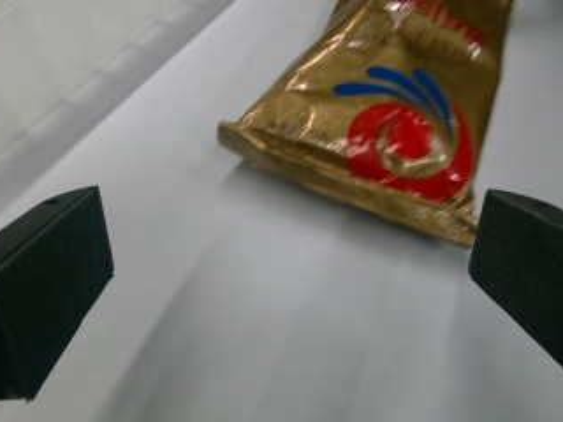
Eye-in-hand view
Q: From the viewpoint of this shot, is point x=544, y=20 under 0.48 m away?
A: yes
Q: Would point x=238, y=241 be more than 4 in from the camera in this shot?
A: yes
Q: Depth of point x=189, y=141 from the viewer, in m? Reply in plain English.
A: The distance from the camera to point x=189, y=141 is 0.165 m.
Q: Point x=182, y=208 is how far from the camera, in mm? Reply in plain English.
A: Point x=182, y=208 lies at roughly 146 mm from the camera.
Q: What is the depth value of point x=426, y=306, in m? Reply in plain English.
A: The z-distance from the camera to point x=426, y=306 is 0.130 m.
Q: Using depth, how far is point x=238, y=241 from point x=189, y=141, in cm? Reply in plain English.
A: Between point x=238, y=241 and point x=189, y=141, the distance is 5.4 cm.
